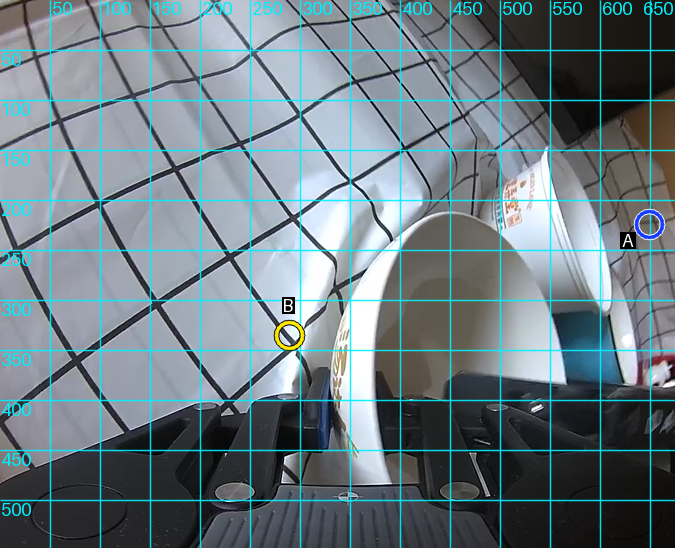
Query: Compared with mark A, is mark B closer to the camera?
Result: yes
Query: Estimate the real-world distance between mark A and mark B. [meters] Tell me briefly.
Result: Looks like 0.48 m.
